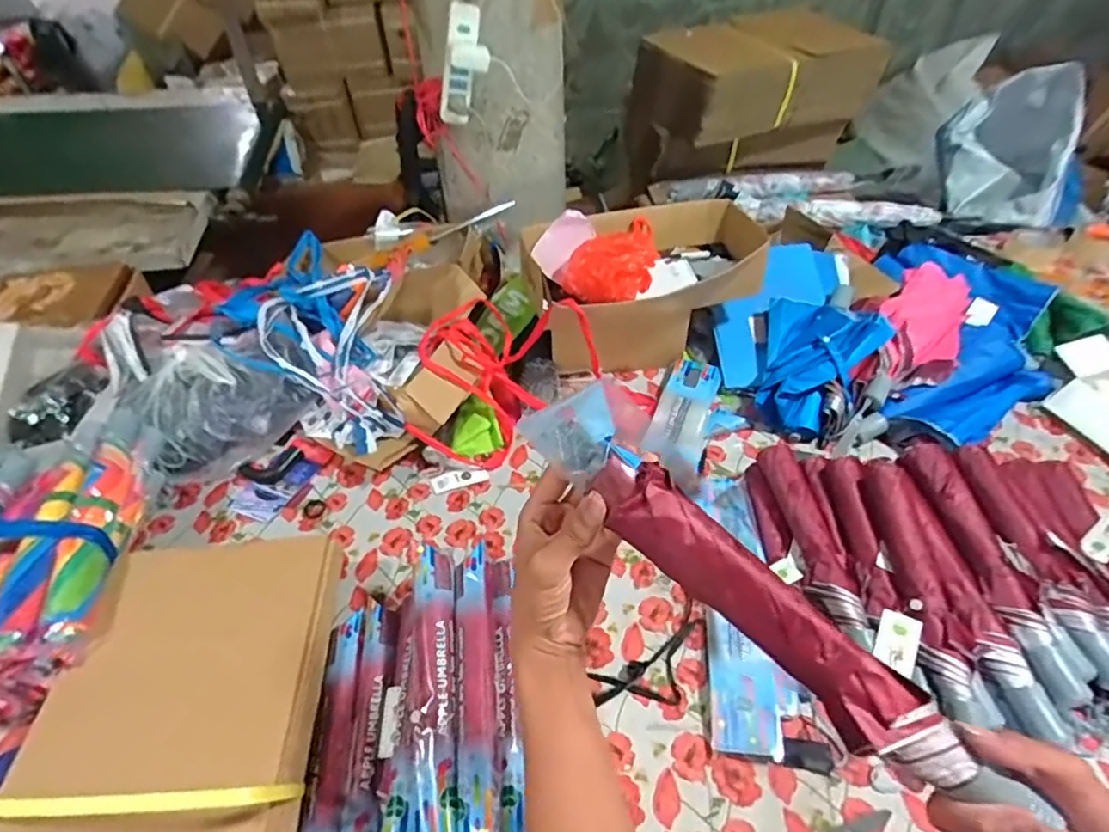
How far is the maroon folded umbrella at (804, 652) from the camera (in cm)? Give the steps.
Edge pixels: (611, 455), (1043, 818)
True size ≈ 35.1 cm
Size in pixels = √((1043 − 611)² + (818 − 455)²) = 564 px
Focal length ≈ 590 px
Depth = focal length × true size ÷ size in pixels = 590 × 35.1 ÷ 564 = 36.7 cm
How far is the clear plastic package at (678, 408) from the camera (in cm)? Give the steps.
Edge pixels: (693, 360), (664, 464)
True size ≈ 18.6 cm
Size in pixels = √((693 − 664)² + (464 − 360)²) = 108 px
Depth = focal length × true size ÷ size in pixels = 590 × 18.6 ÷ 108 = 101.6 cm
